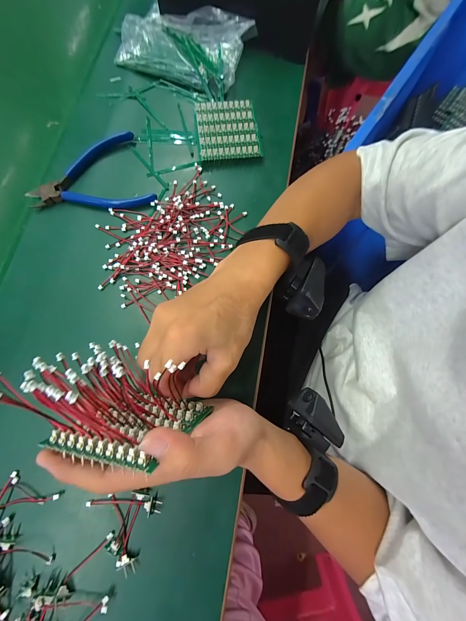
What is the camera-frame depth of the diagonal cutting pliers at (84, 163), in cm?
31.7
